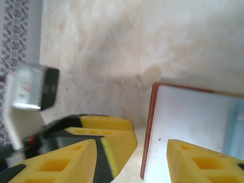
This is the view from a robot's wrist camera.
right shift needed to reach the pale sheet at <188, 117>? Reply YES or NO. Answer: YES
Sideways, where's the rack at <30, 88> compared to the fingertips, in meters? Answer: Looks like 0.091 m left.
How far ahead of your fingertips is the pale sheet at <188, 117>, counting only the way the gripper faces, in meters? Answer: 0.050 m or so.
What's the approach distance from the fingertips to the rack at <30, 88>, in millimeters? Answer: That'd be 61 mm.
